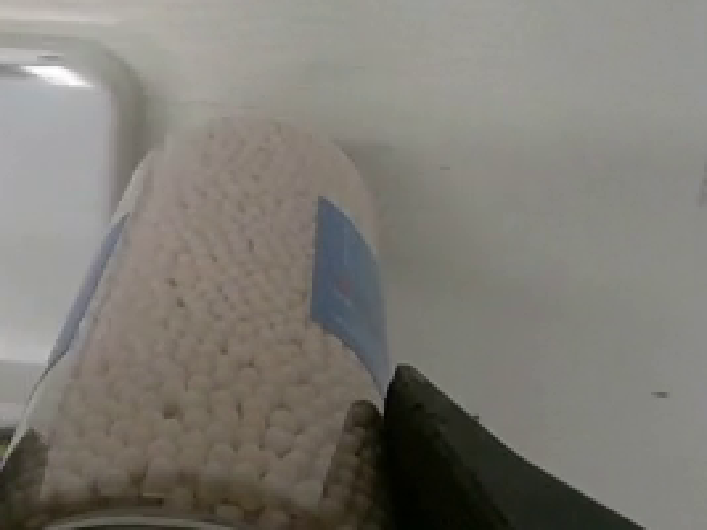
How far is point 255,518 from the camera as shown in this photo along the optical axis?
0.343ft

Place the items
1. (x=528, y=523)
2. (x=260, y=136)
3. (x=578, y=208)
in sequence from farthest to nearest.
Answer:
(x=578, y=208), (x=260, y=136), (x=528, y=523)

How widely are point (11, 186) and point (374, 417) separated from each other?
20.8 centimetres

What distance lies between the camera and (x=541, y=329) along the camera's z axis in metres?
0.334

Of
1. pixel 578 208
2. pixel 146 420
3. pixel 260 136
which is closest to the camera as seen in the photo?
pixel 146 420

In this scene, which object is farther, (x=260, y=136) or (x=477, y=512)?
(x=260, y=136)

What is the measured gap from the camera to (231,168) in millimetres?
186

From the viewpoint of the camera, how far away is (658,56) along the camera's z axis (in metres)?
0.310

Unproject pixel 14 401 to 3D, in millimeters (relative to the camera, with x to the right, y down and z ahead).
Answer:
(-111, 45, 329)

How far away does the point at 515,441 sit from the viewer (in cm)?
34.5

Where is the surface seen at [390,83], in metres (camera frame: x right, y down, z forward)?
(0.010, -0.053, 0.310)

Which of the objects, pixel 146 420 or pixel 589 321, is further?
pixel 589 321

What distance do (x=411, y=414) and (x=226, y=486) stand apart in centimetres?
2.7

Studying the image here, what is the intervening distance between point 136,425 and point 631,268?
241 mm

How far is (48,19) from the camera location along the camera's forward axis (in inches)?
11.83

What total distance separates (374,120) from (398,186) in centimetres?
2.2

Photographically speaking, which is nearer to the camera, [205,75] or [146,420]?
[146,420]

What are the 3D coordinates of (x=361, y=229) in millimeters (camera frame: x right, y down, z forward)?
(1, -6, 191)

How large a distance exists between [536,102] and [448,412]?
20.3cm

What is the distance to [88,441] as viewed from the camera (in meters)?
0.113

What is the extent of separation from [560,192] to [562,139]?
0.016m

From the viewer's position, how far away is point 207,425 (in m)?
0.116

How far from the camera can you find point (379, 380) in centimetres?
15.0
